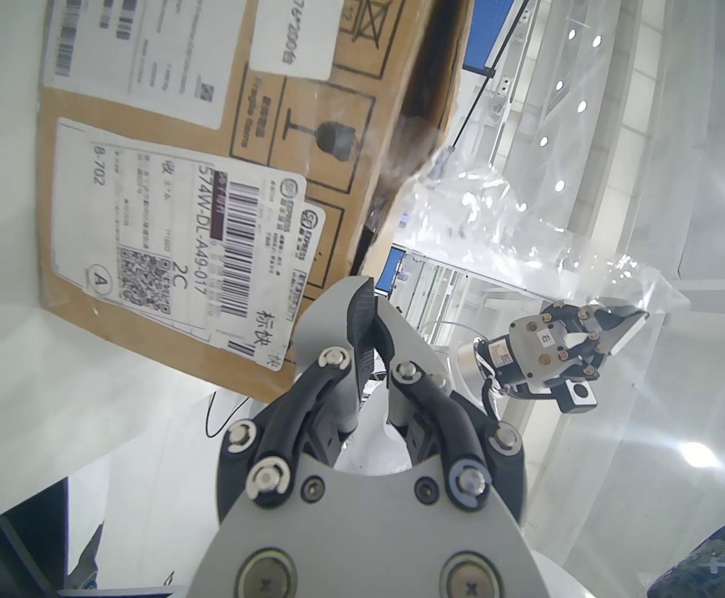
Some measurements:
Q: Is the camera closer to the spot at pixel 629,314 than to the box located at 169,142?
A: No
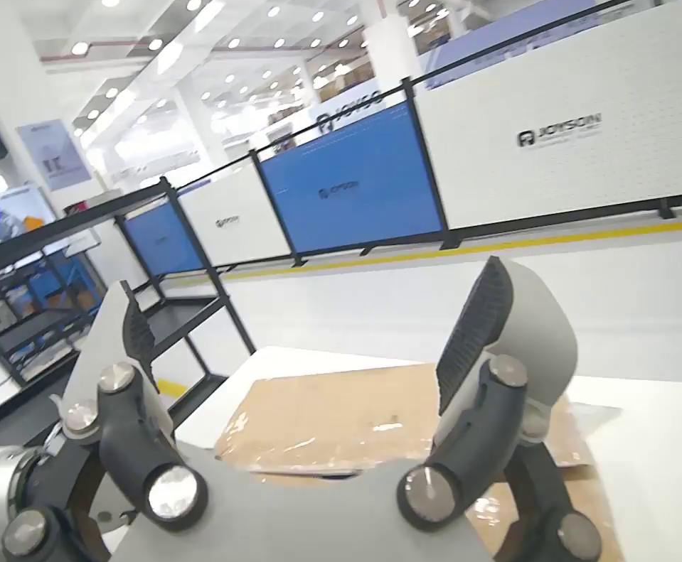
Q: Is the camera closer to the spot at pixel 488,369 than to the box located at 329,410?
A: Yes
